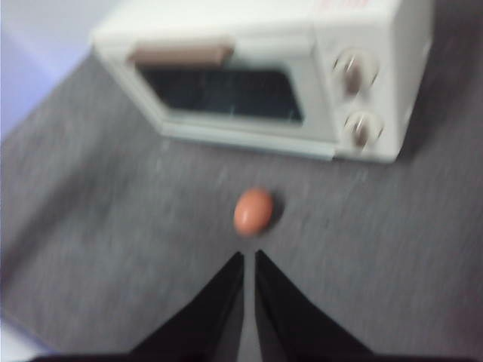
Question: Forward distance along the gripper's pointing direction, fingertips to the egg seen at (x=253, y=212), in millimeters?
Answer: 244 millimetres

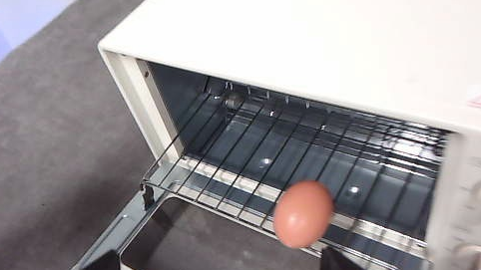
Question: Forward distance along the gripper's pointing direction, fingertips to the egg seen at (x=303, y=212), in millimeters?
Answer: 216 millimetres

